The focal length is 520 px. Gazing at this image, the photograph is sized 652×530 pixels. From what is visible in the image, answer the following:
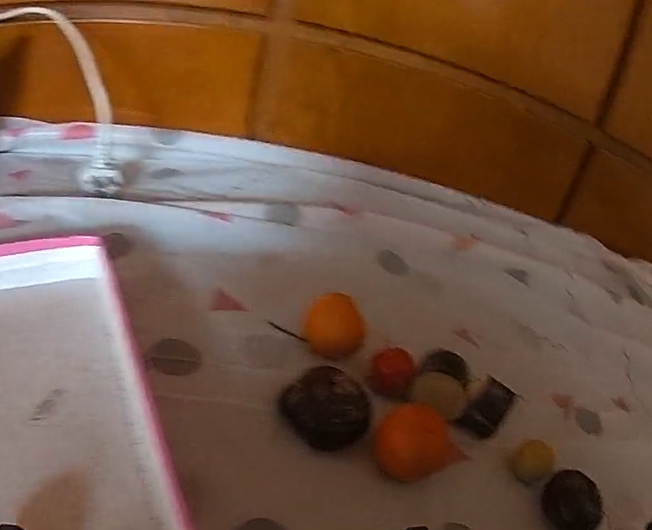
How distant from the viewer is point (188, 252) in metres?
0.362

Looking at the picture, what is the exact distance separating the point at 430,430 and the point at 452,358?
0.072 m

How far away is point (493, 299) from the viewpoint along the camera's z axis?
448 millimetres

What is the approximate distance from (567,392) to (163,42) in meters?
0.475

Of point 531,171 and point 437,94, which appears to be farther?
point 531,171

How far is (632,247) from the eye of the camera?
652 mm

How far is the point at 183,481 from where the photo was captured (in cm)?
20.7

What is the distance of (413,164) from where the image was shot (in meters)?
0.567

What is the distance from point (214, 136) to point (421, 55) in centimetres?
23.2

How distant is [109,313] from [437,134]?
0.411 m

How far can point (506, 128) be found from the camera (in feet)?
1.817

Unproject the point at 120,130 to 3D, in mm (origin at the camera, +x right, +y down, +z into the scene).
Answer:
(-196, -143, 478)

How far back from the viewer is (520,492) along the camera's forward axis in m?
0.268

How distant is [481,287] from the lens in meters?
0.453

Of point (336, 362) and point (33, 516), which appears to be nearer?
point (33, 516)

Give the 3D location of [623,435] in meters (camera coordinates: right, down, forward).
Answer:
(0.248, 0.116, 0.350)

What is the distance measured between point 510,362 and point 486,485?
0.439 ft

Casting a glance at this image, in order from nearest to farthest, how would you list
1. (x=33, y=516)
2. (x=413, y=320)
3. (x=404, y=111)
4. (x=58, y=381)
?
(x=33, y=516), (x=58, y=381), (x=413, y=320), (x=404, y=111)

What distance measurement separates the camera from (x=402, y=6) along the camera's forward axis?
1.544 ft

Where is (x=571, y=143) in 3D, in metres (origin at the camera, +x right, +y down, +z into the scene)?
(0.303, -0.162, 0.570)

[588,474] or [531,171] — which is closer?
[588,474]

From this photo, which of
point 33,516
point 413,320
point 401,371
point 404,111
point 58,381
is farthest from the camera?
point 404,111

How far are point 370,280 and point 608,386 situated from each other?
237mm
